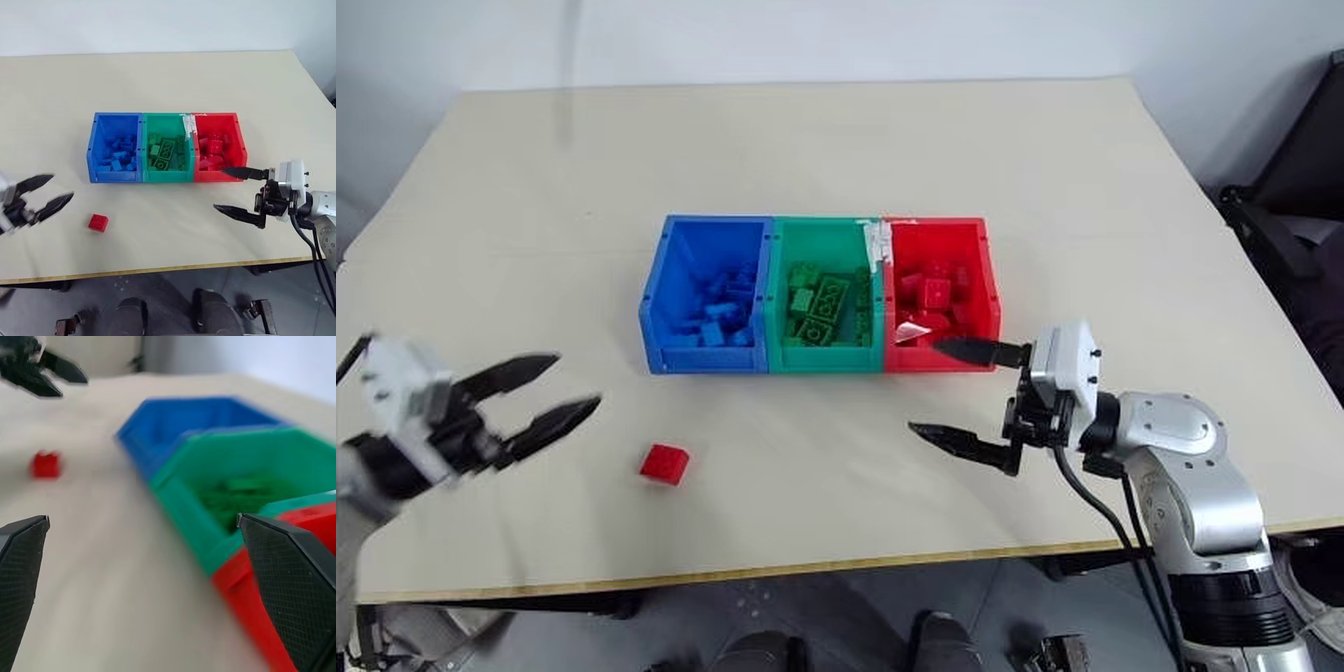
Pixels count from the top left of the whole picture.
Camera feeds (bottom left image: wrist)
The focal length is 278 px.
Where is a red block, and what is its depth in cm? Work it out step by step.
Location: (45, 464)
Edges: (29, 464), (61, 464)
Size in the image = 61 - 29 = 32 px
Actual size ≈ 3.6 cm
Depth = focal length · actual size / size in the image = 278 · 3.6 / 32 = 31.3 cm
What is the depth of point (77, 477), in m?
0.332
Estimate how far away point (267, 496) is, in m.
0.278
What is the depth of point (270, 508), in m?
0.181
